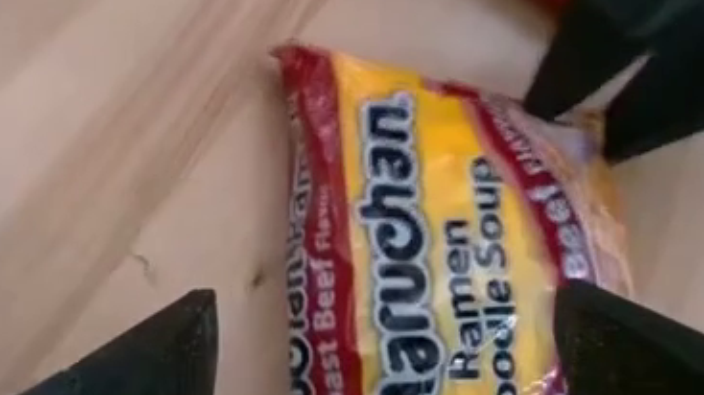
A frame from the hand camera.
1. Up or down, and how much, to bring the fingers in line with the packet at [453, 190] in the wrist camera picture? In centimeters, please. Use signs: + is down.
-0.5
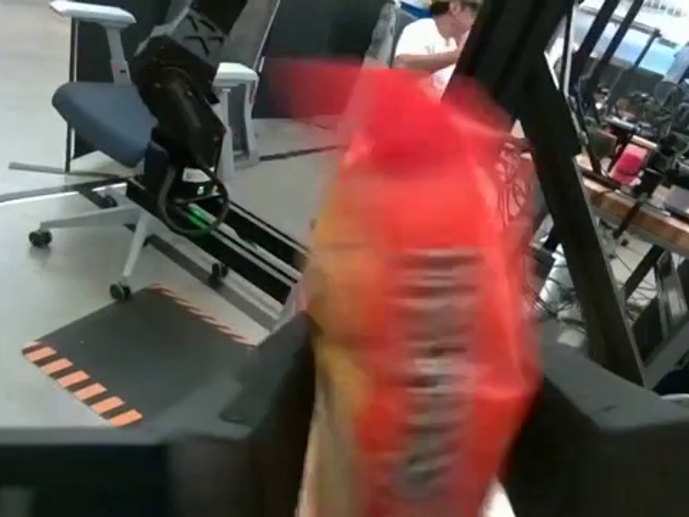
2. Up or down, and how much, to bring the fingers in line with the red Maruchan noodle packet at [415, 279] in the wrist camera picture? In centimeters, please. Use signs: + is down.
-2.6
